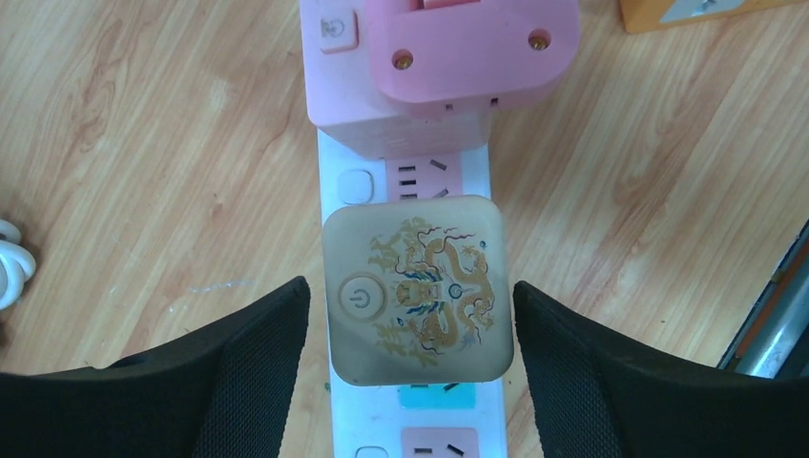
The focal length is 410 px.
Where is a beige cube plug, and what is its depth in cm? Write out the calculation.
Pixel: (414, 252)
Opposite edges: (410, 201), (424, 383)
Span in pixels = √((424 − 410)² + (383 − 201)²) = 183 px
Physical span ≈ 5.4 cm
Distance from the camera = focal length × physical span ÷ span in pixels = 410 × 5.4 ÷ 183 = 12.1 cm
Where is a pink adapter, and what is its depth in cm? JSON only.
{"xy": [417, 64], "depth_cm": 10.9}
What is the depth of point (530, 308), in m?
0.123
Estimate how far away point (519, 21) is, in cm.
10.5
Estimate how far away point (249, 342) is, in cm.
9.5
